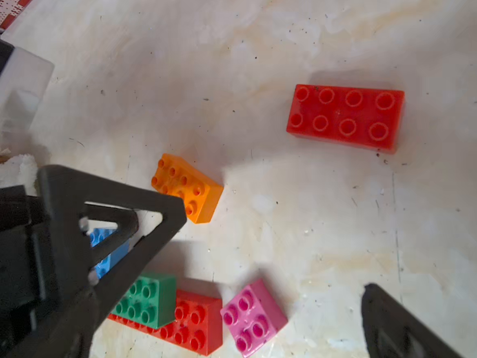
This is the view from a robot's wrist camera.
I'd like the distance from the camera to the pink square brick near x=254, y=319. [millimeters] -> 184 millimeters
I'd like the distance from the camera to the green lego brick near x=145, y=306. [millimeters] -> 217 millimeters
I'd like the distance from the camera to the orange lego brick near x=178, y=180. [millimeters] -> 243 millimeters
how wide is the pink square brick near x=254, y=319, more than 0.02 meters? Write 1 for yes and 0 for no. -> 1
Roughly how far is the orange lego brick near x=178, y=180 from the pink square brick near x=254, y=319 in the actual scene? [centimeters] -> 12 centimeters
